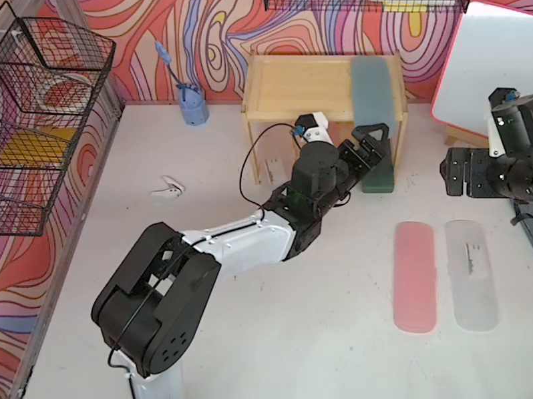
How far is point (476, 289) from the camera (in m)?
0.92
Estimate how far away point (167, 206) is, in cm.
104.9
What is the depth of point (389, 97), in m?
0.94
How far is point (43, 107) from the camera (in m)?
0.84
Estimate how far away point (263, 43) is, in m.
1.14
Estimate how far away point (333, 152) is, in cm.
70.6
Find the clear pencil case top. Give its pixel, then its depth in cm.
(473, 285), 92.4 cm
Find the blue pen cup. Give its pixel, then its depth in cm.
(194, 100), 113.0 cm
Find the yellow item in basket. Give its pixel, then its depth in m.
(39, 149), 0.732 m
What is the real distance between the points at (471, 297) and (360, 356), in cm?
23.7
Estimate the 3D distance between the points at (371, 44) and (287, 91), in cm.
29.3
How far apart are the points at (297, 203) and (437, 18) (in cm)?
60.3
